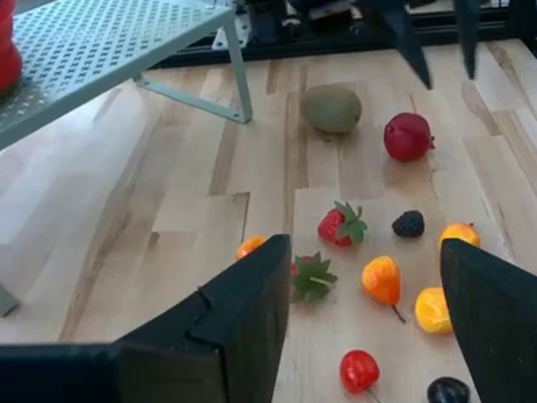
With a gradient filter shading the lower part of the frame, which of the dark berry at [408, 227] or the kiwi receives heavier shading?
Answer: the dark berry
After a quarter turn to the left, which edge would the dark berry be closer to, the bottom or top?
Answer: top
